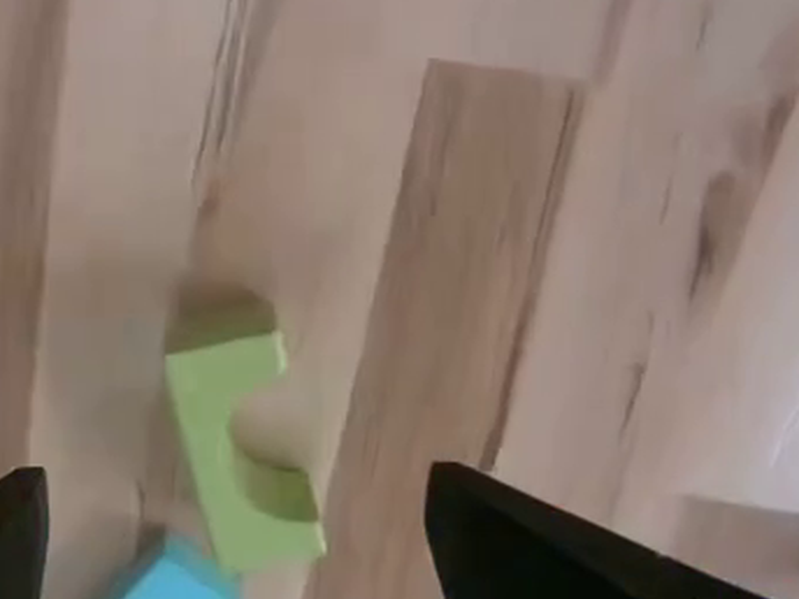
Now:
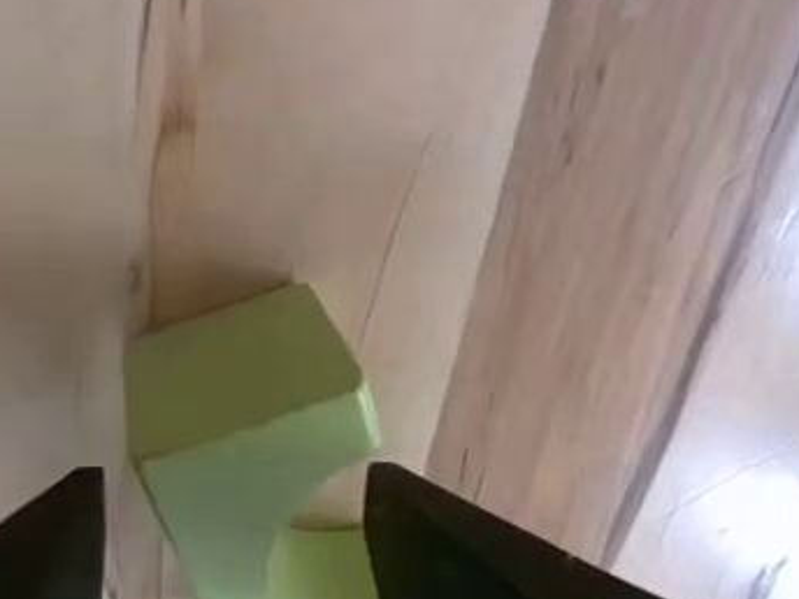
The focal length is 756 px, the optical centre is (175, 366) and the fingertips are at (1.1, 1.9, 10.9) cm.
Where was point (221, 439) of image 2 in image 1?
[208, 347]
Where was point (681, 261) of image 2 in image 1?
[493, 315]
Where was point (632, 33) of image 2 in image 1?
[448, 187]
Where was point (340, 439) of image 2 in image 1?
[266, 360]
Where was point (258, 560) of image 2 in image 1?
[221, 429]
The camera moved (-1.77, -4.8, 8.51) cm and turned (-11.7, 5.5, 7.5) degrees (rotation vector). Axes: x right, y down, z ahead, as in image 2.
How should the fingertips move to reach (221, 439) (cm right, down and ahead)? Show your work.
In image 1: (208, 347)
Lens distortion: small
Corrected for the turn = (208, 347) rotated by (11.7, -5.5, -7.5) degrees = (122, 190)
Shift in y = 190 - 439 = -249 px
Pixels from centre = 190 - 366 = -176 px
Depth = (focal length · move down - pixels from centre · move ahead) / shift = (756 · (-4.8) - (-176) · 8.51) / (-249) = (-3628.8 - (-1497.76)) / (-249) = -2131.04 / (-249) = 8.6 cm
Right of the camera = (x - centre x) · depth / focal length = (221 - 175) · 8.6 / 756 = 0.5 cm
Down from the camera = (y - centre y) · depth / focal length = (439 - 366) · 8.6 / 756 = 0.8 cm
Offset = (right, down, depth) - fingertips = (0.5, 0.8, 8.6) - (1.1, 1.9, 10.9) = (-0.6, -1.1, -2.3) cm
Between the fingers? maybe
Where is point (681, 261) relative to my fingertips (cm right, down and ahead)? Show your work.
In image 1: (493, 315)
Lens distortion: small
Corrected for the turn = (493, 315) rotated by (11.7, -5.5, -7.5) degrees = (402, 123)
Shift in x = 402 - 681 = -279 px
Pixels from centre = 402 - 175 = 227 px
Depth = (focal length · move right - pixels from centre · move ahead) / shift = (756 · (-1.77) - 227 · 8.51) / (-279) = (-1338.12 - 1931.77) / (-279) = -3269.89 / (-279) = 11.7 cm
Right of the camera = (x - centre x) · depth / focal length = (681 - 175) · 11.7 / 756 = 7.8 cm
Down from the camera = (y - centre y) · depth / focal length = (261 - 366) · 11.7 / 756 = -1.6 cm
Offset = (right, down, depth) - fingertips = (7.8, -1.6, 11.7) - (1.1, 1.9, 10.9) = (6.7, -3.5, 0.8) cm
Between the fingers? no
